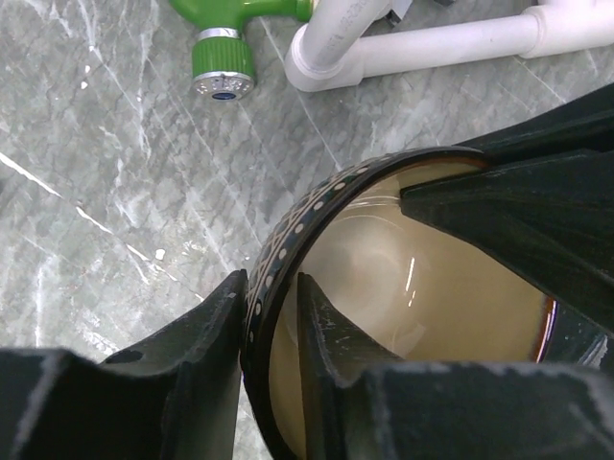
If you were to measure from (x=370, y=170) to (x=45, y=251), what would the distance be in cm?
25.2

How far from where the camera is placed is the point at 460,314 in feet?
0.54

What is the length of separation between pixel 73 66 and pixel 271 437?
0.866 ft

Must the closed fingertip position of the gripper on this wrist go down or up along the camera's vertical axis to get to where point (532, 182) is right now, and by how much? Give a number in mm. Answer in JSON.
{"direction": "up", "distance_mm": 31}

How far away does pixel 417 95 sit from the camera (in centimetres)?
30.6

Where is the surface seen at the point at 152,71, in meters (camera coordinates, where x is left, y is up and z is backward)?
(0.103, 0.106, -0.271)

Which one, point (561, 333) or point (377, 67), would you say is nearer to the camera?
point (377, 67)

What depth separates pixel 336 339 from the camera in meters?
0.09

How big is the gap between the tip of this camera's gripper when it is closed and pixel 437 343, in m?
0.07

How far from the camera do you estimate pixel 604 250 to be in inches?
4.37

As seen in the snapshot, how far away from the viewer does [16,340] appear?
27.3 centimetres

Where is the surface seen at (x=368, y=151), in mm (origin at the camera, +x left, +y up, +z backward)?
(-45, 57, -304)

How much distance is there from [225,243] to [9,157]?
0.497 feet

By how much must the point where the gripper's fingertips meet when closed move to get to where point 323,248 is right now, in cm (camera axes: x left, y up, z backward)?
(-1.8, 1.1, -0.7)

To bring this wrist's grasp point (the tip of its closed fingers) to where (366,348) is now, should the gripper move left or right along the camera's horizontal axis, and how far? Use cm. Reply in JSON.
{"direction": "right", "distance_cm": 2.4}

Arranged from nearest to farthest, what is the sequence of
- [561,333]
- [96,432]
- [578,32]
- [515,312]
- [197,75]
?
[96,432] → [515,312] → [197,75] → [578,32] → [561,333]

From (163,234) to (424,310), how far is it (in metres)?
0.19

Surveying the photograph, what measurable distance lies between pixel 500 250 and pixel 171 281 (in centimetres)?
22.1

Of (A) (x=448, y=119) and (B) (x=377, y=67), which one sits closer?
(B) (x=377, y=67)

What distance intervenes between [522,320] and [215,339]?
0.12 metres

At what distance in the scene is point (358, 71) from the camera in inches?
10.59

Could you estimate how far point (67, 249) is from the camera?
27.3 centimetres

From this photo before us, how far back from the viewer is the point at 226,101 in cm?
28.2

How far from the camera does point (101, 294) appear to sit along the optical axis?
0.918 ft

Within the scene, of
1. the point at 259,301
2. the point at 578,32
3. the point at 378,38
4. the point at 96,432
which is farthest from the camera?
the point at 578,32

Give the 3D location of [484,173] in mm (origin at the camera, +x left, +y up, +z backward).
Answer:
(-51, 16, -122)
